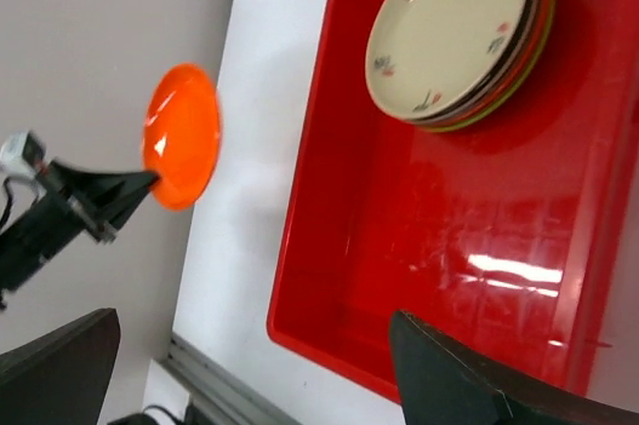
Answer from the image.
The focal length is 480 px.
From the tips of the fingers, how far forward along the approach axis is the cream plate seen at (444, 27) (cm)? 32.5 centimetres
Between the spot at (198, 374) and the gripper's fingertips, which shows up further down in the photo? the spot at (198, 374)
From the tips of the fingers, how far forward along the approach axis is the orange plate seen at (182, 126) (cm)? 35.4 centimetres
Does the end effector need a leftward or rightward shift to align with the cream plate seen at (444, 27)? right
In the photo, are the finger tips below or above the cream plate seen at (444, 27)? below
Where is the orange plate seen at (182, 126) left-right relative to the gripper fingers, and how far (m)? left by 0.090 metres
